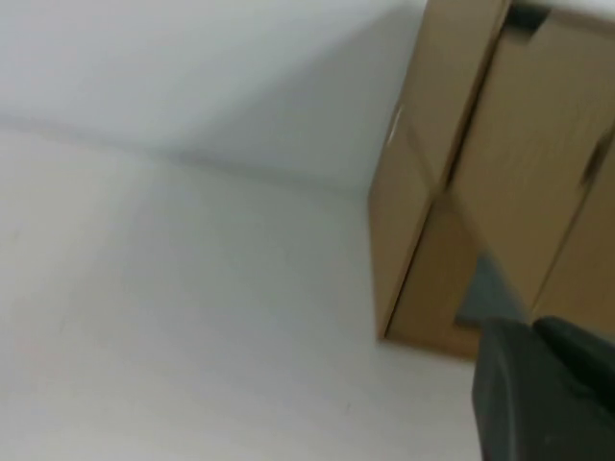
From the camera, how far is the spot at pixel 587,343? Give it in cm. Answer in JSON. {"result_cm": 10.5}
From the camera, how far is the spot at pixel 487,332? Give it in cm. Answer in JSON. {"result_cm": 11.2}
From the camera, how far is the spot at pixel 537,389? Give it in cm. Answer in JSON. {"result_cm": 8.8}
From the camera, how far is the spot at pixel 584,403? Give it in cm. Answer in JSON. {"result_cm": 8.4}
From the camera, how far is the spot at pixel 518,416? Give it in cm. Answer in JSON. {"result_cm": 8.2}
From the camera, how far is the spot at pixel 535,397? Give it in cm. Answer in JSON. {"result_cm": 8.6}
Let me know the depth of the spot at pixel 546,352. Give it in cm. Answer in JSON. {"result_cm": 9.8}
